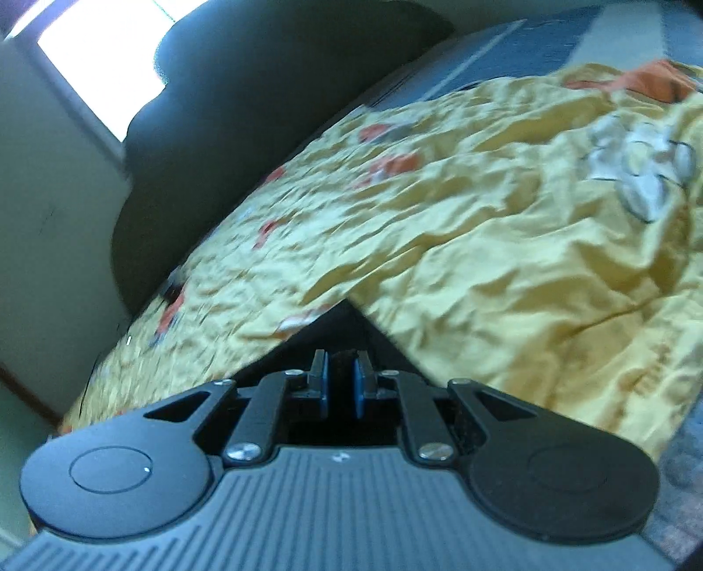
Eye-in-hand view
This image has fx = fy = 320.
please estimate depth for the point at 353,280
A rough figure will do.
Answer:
258 mm
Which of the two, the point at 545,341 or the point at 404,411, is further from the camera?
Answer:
The point at 545,341
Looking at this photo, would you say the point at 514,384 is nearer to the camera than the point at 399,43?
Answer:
Yes
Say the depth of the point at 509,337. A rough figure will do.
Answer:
134 mm
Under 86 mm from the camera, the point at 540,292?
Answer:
No
